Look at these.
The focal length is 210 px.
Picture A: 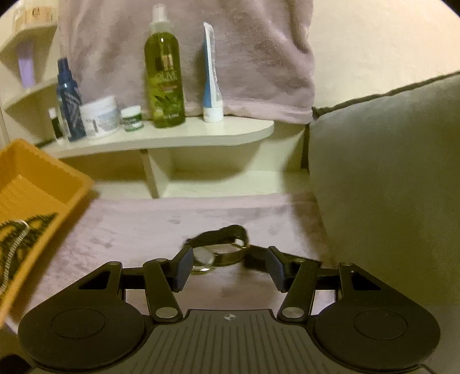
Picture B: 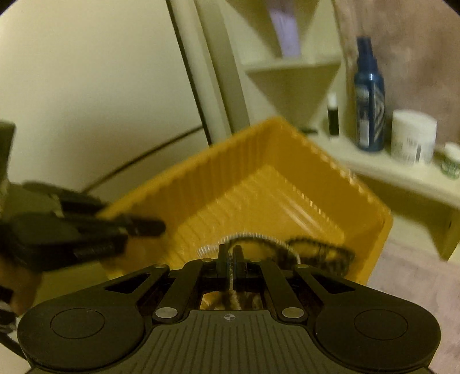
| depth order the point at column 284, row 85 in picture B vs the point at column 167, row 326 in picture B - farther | point at column 284, row 85 in picture B |
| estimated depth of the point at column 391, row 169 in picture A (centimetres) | 13 |
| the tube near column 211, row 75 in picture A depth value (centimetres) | 23 |
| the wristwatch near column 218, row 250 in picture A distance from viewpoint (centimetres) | 22 |
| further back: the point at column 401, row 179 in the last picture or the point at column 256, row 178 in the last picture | point at column 256, row 178 in the last picture |
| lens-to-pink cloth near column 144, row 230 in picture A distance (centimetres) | 25 |
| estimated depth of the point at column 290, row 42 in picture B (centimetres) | 24 |
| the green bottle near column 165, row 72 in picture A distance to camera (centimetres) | 23 |
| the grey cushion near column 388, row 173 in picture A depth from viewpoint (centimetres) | 13 |
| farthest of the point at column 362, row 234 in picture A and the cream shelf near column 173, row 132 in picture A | cream shelf near column 173, row 132 in picture A |
